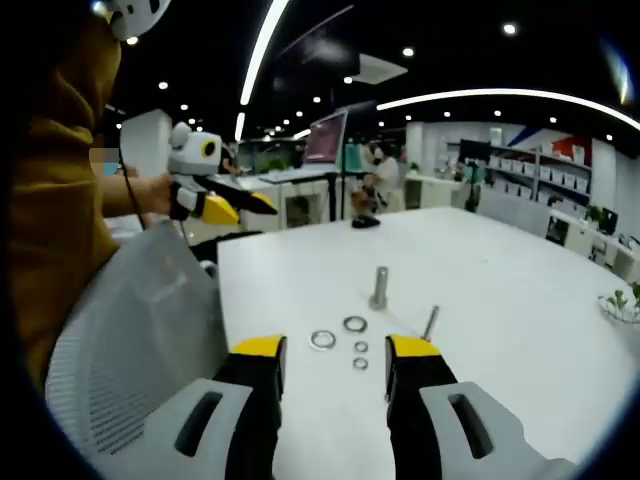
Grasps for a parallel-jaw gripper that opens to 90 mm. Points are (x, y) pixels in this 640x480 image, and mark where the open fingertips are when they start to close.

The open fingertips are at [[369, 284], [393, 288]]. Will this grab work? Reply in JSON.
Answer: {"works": true}

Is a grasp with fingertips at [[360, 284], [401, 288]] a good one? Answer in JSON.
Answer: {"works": true}

